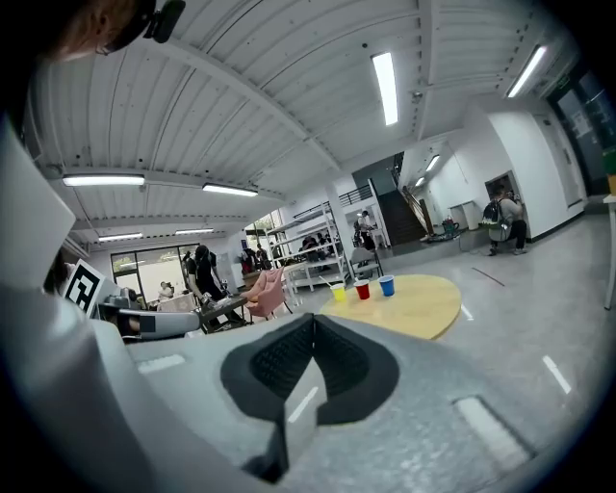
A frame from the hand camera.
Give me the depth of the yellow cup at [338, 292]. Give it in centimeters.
73 centimeters
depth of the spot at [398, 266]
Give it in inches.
131 inches
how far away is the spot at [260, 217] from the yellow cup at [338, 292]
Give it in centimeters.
504 centimeters
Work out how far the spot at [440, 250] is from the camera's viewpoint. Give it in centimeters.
277 centimeters
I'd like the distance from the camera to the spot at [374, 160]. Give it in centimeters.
317 centimeters
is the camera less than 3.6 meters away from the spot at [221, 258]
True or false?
False
